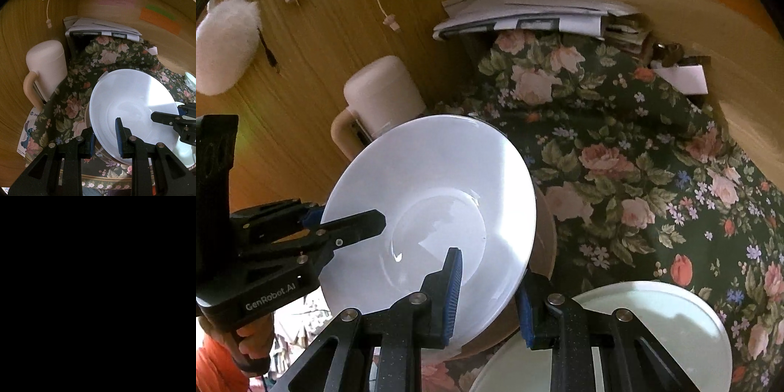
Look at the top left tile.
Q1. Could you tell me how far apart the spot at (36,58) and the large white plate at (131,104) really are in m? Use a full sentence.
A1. Measured point to point, the spot at (36,58) and the large white plate at (131,104) are 0.177 m apart.

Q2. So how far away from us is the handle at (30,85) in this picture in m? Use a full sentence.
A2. The handle at (30,85) is at a depth of 0.118 m.

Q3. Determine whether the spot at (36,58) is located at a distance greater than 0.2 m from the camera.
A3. nope

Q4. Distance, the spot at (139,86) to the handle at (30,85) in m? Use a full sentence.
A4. Measured in 3D, the distance from the spot at (139,86) to the handle at (30,85) is 0.186 m.

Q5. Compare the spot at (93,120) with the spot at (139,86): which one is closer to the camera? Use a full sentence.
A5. Weighing the spot at (93,120) against the spot at (139,86) for camera distance, the nearer is the spot at (93,120).

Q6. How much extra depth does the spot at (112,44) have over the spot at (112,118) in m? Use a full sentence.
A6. The camera's distance to the spot at (112,44) is greater than its distance to the spot at (112,118) by 0.101 m.

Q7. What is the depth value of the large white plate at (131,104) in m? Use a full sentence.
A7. The depth of the large white plate at (131,104) is 0.149 m.

